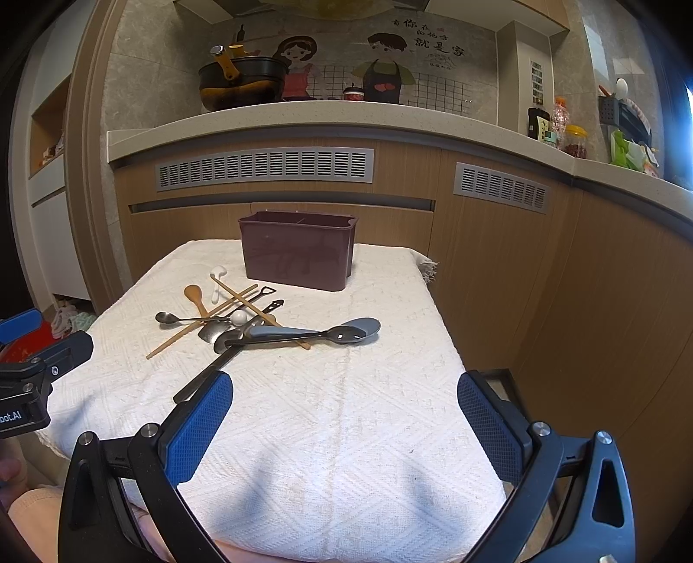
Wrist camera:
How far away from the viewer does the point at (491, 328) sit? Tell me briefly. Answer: Measured from the camera, the point at (491, 328) is 73.8 cm away.
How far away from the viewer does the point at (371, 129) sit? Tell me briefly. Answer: Measured from the camera, the point at (371, 129) is 50.5 cm away.
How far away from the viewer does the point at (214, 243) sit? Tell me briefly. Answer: Measured from the camera, the point at (214, 243) is 60.2 cm away.
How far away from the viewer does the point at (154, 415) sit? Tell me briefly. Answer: Measured from the camera, the point at (154, 415) is 19.3 cm away.
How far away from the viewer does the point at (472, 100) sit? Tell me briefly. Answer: Measured from the camera, the point at (472, 100) is 85.1 cm away.
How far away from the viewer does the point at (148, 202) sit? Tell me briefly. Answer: Measured from the camera, the point at (148, 202) is 59.8 cm away.
